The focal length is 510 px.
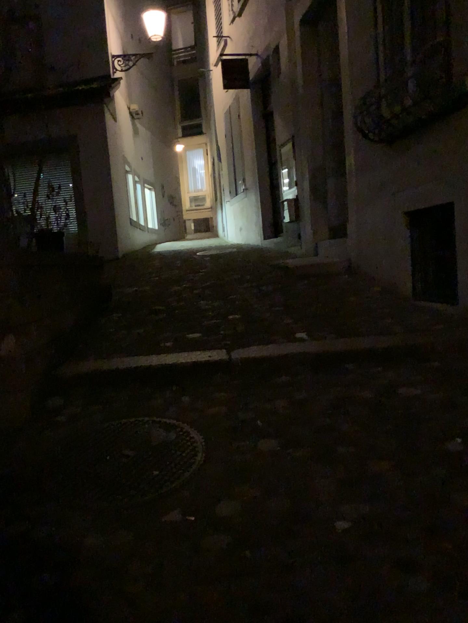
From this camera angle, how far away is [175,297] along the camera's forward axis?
15.4 ft

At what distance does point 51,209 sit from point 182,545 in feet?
11.4

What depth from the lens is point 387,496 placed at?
1948mm

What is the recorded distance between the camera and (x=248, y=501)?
1925mm

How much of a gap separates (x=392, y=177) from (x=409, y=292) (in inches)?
39.3

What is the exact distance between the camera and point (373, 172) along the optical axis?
15.4 feet

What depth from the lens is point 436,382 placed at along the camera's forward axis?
2.84 metres

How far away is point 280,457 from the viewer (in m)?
2.21

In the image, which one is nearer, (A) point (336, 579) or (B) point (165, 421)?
(A) point (336, 579)

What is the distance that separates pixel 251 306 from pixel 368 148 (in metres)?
1.85

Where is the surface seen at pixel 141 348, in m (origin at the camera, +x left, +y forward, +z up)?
(0.62, 3.46, -0.29)

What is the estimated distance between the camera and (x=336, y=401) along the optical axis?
2688 millimetres

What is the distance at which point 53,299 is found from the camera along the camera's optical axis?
319 cm

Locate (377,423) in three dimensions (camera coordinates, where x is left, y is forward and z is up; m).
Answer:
(-0.69, 2.47, -0.57)

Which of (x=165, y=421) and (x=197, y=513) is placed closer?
(x=197, y=513)

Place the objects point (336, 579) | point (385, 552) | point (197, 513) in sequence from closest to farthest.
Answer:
point (336, 579) < point (385, 552) < point (197, 513)

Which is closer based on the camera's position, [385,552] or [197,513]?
[385,552]

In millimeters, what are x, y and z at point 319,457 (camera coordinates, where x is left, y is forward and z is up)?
(-370, 2203, -655)

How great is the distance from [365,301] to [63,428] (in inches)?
106

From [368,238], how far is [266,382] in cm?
250

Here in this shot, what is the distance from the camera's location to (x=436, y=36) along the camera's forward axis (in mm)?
3439

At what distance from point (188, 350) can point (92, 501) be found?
152 centimetres

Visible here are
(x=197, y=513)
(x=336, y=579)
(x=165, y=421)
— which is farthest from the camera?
(x=165, y=421)
